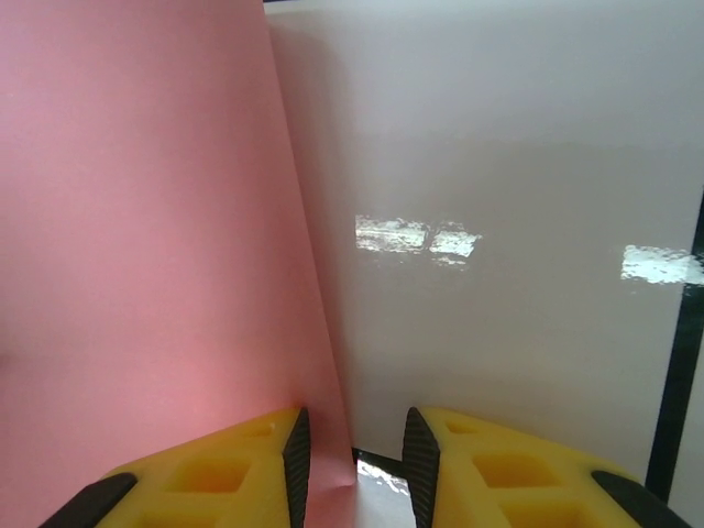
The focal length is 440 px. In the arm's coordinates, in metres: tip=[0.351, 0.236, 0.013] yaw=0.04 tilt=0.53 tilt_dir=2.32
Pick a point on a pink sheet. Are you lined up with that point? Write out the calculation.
Pink sheet: at (162, 312)
Where the gripper would land: (366, 422)
Error right in the picture ≈ -0.050 m
Error up in the picture ≈ 0.024 m
Picture right, in the arm's axes = (cos(yaw), sin(yaw)) = (cos(0.04), sin(0.04)) = (0.999, 0.040)
Picture up, in the arm's axes = (-sin(yaw), cos(yaw)) = (-0.040, 0.999)
Move = error right * picture right + error up * picture up = -0.050 * (0.999, 0.040) + 0.024 * (-0.040, 0.999) = (-0.051, 0.022) m
Target = tip + move = (0.351, 0.236) + (-0.051, 0.022) = (0.300, 0.258) m
Length of the move = sqrt((-0.051)^2 + 0.022^2) = 0.056 m
Lined up (within 0.02 m)? 0.056 >= 0.02, so no
